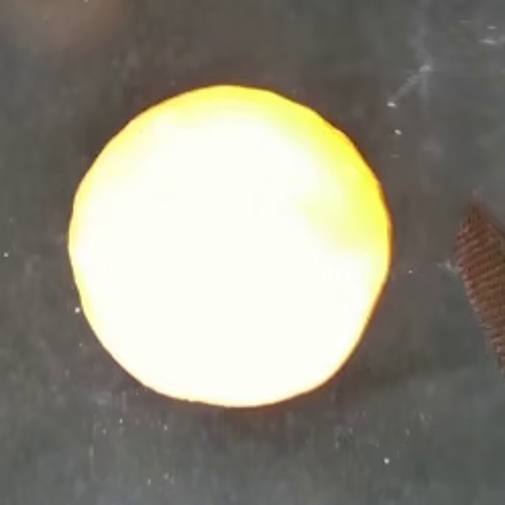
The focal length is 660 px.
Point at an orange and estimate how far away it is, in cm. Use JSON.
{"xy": [231, 235], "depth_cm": 13.0}
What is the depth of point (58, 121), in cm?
17.2
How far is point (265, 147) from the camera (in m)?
0.129
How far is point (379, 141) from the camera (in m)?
0.176
